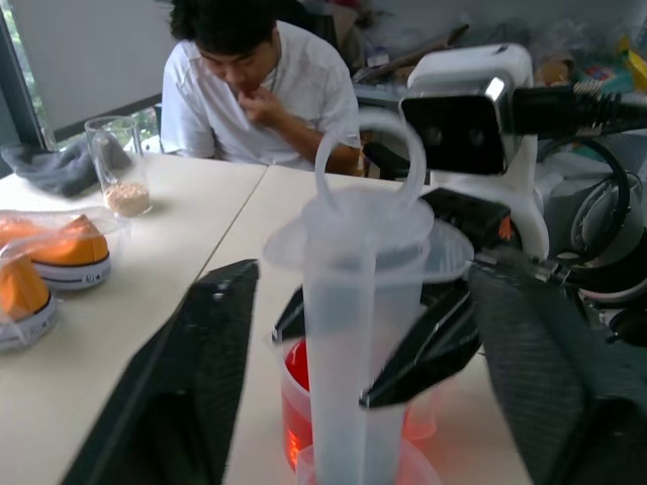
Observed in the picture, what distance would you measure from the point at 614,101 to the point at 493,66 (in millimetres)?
40

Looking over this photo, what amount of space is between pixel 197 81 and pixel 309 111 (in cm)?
26.8

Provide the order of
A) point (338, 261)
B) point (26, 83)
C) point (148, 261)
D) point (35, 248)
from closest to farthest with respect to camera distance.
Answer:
point (338, 261) < point (35, 248) < point (148, 261) < point (26, 83)

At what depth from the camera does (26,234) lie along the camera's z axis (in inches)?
14.59

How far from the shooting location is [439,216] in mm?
164

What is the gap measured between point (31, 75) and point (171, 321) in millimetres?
1064

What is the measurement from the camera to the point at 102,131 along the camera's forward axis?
497 mm

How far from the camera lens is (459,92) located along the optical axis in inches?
5.52

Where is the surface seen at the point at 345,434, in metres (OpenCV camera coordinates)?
(0.008, 0.072, 0.149)

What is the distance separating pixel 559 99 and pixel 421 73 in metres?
0.051

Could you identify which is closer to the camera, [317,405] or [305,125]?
[317,405]

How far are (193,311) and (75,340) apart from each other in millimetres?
366

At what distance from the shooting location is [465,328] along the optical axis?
0.412 feet

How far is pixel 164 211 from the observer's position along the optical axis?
1.867 ft

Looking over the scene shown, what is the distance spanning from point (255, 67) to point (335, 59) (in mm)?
196

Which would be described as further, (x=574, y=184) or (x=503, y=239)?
(x=574, y=184)

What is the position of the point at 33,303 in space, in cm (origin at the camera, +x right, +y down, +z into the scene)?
(-25.7, 5.3, 34.7)

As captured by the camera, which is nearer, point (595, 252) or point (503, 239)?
point (503, 239)

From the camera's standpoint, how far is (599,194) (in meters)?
0.230

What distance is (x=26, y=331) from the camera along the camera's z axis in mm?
347

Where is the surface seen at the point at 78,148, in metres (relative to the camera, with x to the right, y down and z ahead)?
(-0.380, -0.149, 0.607)

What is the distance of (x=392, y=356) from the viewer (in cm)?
11.6

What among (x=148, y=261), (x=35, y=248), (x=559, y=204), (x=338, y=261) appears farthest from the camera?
(x=148, y=261)
